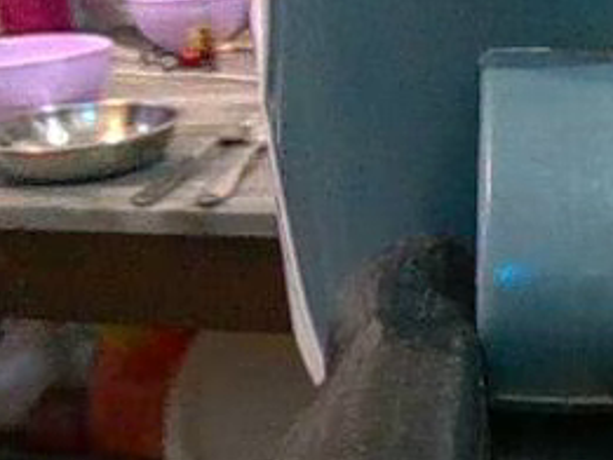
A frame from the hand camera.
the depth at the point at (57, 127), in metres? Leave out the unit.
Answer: 0.717
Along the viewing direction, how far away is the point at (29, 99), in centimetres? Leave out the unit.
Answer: 73.0
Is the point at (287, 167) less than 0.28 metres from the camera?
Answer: Yes
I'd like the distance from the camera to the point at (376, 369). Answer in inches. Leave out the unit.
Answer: 2.8
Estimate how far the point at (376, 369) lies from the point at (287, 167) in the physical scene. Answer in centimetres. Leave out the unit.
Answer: 5.8
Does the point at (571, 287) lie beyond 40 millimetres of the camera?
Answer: Yes
